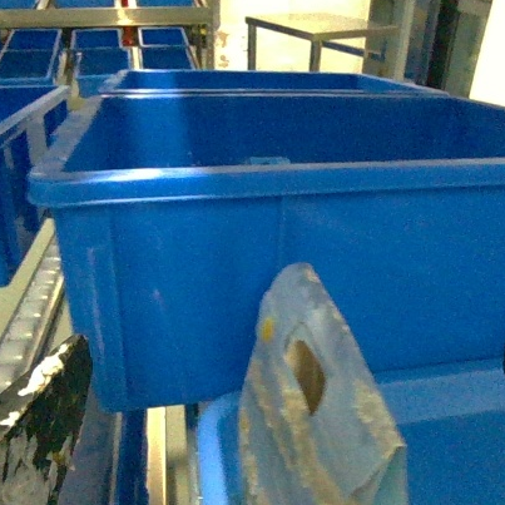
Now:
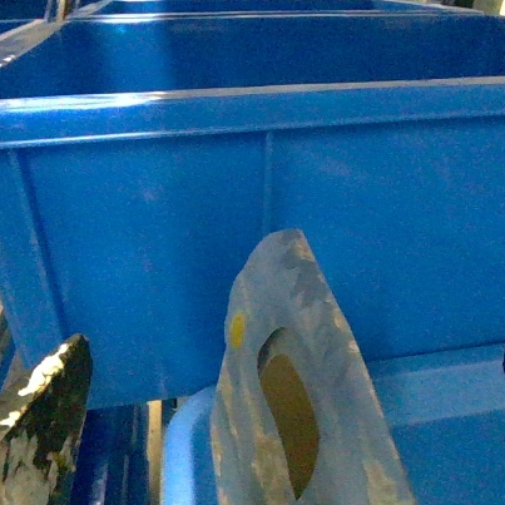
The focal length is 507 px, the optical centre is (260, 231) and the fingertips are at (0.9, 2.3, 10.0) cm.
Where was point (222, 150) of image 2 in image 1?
[249, 209]
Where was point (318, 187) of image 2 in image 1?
[318, 236]
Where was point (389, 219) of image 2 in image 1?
[372, 261]
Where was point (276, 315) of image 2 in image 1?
[295, 315]
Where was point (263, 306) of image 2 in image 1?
[286, 310]
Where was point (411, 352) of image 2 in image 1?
[391, 368]
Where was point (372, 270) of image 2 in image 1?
[360, 301]
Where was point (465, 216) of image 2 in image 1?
[429, 259]
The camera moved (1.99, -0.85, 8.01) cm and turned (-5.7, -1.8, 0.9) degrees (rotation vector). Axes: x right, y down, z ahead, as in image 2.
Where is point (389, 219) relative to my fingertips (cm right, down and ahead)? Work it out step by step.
Match in image 1: (372, 261)
Lens distortion: small
Without the rotation = (372, 261) rotated by (5.7, 1.8, -0.9) degrees = (389, 209)
Disparity in y = 209 − 219 = -10 px
Pixels from centre = 209 − 231 = -22 px
Depth = (focal length × move down − pixels from centre × move ahead) / disparity = (507 × (-0.85) − (-22) × 8.01) / (-10) = (-430.95 − (-176.22)) / (-10) = -254.73 / (-10) = 25.5 cm
Right of the camera = (x − centre x) × depth / focal length = (389 − 260) × 25.5 / 507 = 6.5 cm
Down from the camera = (y − centre y) × depth / focal length = (219 − 231) × 25.5 / 507 = -0.6 cm
From the fingertips = (right, down, depth) − fingertips = (6.5, -0.6, 25.5) − (0.9, 2.3, 10.0) = (5.6, -2.9, 15.5) cm
Is that point where the fingertips would close? no
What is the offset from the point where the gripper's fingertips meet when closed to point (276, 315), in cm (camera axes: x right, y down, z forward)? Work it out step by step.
Match in image 1: (295, 315)
Lens distortion: small
Without the rotation = (295, 315) rotated by (5.7, 1.8, -0.9) degrees = (311, 263)
Disparity in y = 263 − 315 = -52 px
Pixels from centre = 263 − 231 = 32 px
Depth = (focal length × move down − pixels from centre × move ahead) / disparity = (507 × (-0.85) − 32 × 8.01) / (-52) = (-430.95 − 256.32) / (-52) = -687.27 / (-52) = 13.2 cm
Right of the camera = (x − centre x) × depth / focal length = (276 − 260) × 13.2 / 507 = 0.4 cm
Down from the camera = (y − centre y) × depth / focal length = (315 − 231) × 13.2 / 507 = 2.2 cm
From the fingertips = (right, down, depth) − fingertips = (0.4, 2.2, 13.2) − (0.9, 2.3, 10.0) = (-0.5, -0.1, 3.2) cm
Is that point where the fingertips would close? no
